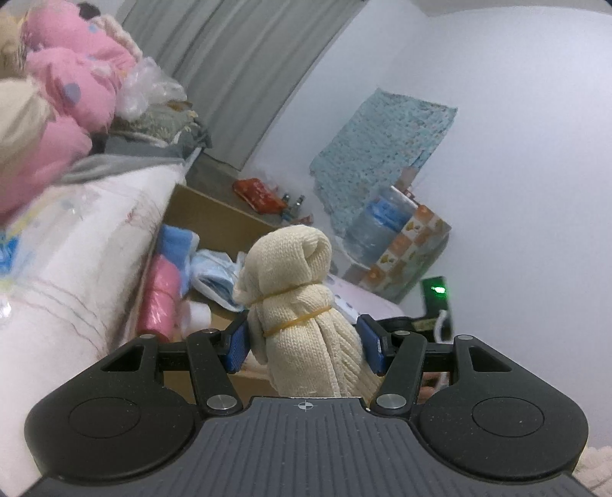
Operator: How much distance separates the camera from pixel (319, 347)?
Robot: Somewhere near 0.11 m.
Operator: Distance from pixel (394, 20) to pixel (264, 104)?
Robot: Looks like 1.65 m.
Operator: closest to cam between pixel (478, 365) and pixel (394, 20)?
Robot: Pixel (478, 365), by the look of it.
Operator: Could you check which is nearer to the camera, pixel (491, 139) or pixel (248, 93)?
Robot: Looks like pixel (491, 139).
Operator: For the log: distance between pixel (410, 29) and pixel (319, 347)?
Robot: About 3.29 m apart.
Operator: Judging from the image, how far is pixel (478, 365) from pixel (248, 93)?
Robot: 3.00 m
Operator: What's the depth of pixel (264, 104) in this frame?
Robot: That's 2.62 m.
